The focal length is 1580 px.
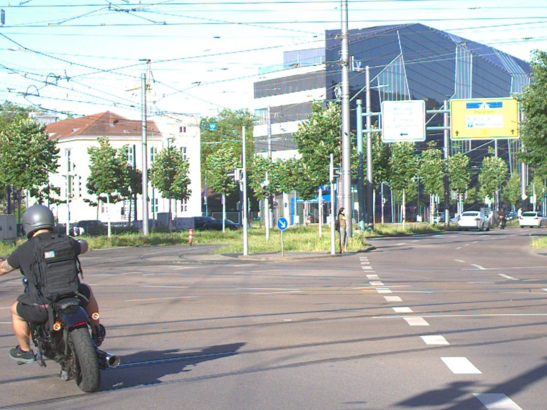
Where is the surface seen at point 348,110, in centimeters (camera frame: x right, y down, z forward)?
(341, -424, 7152)

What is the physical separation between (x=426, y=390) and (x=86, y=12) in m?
20.1

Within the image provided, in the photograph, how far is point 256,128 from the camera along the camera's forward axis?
5578cm

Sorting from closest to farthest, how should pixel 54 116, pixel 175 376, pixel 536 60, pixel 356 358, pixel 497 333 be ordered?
pixel 175 376, pixel 356 358, pixel 497 333, pixel 536 60, pixel 54 116

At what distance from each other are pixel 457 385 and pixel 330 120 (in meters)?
57.7

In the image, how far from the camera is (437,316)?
71.1 ft

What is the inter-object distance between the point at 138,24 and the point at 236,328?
13.9 meters

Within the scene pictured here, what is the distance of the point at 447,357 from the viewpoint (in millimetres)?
15821

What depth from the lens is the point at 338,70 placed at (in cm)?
5065

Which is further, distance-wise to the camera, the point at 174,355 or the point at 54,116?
the point at 54,116

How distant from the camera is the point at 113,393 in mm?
12549

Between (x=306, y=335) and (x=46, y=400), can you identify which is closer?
(x=46, y=400)

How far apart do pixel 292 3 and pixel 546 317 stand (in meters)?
10.3

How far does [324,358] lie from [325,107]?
185ft

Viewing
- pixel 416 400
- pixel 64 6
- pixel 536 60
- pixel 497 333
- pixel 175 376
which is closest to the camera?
pixel 416 400

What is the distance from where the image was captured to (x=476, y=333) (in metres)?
19.0

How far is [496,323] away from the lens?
804 inches

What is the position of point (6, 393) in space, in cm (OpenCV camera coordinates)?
(-223, 156, 1329)

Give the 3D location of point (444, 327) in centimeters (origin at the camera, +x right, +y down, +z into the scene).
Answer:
(214, 153, 1978)

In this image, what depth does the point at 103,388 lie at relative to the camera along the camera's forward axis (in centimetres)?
1267

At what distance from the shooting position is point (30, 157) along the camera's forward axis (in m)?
73.3

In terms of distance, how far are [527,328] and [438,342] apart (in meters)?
2.53
